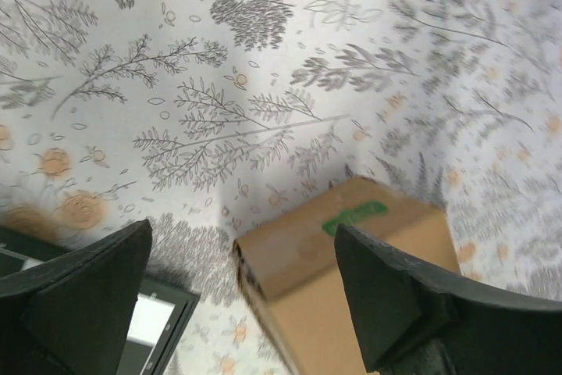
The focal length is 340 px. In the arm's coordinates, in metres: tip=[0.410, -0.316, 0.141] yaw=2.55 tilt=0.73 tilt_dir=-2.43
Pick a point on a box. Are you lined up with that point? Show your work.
Box: at (292, 287)
Going straight down, the gripper lands at: (208, 188)
Offset right in the image ~ 0.033 m
Offset up in the image ~ -0.040 m
Image right, in the arm's axes = (cos(yaw), sin(yaw)) = (cos(2.55), sin(2.55)) = (-0.830, 0.558)
Image up, in the arm's axes = (-sin(yaw), cos(yaw)) = (-0.558, -0.830)
Move = offset right * image right + offset up * image up = 0.033 * (-0.830, 0.558) + (-0.040) * (-0.558, -0.830) = (-0.005, 0.052) m
Goal = tip + move = (0.410, -0.316) + (-0.005, 0.052) = (0.405, -0.264) m
Length of the move = sqrt((-0.005)**2 + 0.052**2) = 0.052 m
Lined up (within 0.02 m)? 0.052 >= 0.02, so no
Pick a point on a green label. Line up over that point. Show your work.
Green label: at (370, 208)
Going straight down, the gripper lands at: (208, 188)
Offset right in the image ~ 0.099 m
Offset up in the image ~ -0.006 m
Image right, in the arm's axes = (cos(yaw), sin(yaw)) = (cos(2.55), sin(2.55)) = (-0.830, 0.558)
Image up, in the arm's axes = (-sin(yaw), cos(yaw)) = (-0.558, -0.830)
Move = offset right * image right + offset up * image up = 0.099 * (-0.830, 0.558) + (-0.006) * (-0.558, -0.830) = (-0.079, 0.060) m
Goal = tip + move = (0.410, -0.316) + (-0.079, 0.060) = (0.331, -0.256) m
Length of the move = sqrt((-0.079)**2 + 0.060**2) = 0.099 m
Lined up before moving (within 0.02 m)? 0.099 >= 0.02, so no
